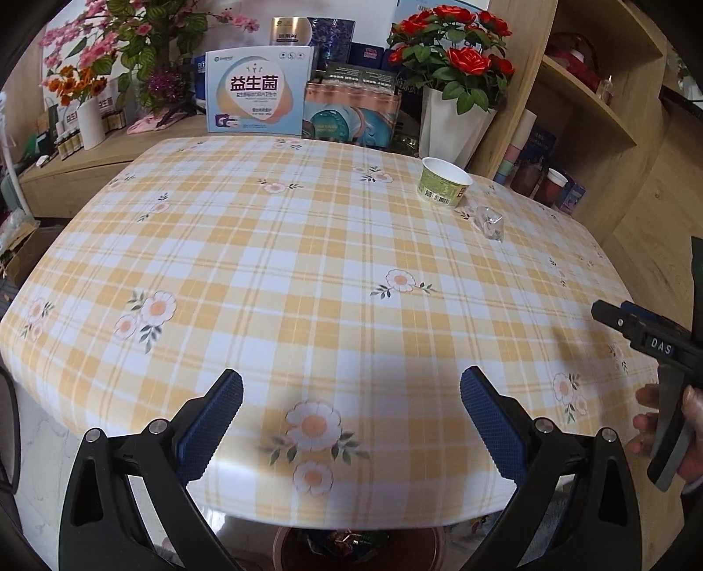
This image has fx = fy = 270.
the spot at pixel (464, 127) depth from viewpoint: 46.4 centimeters
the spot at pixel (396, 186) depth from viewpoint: 40.9 centimeters
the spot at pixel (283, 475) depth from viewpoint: 14.6 centimeters
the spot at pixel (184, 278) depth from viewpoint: 22.9 centimeters
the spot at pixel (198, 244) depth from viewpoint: 26.0 centimeters
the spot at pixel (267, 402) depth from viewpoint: 17.6 centimeters
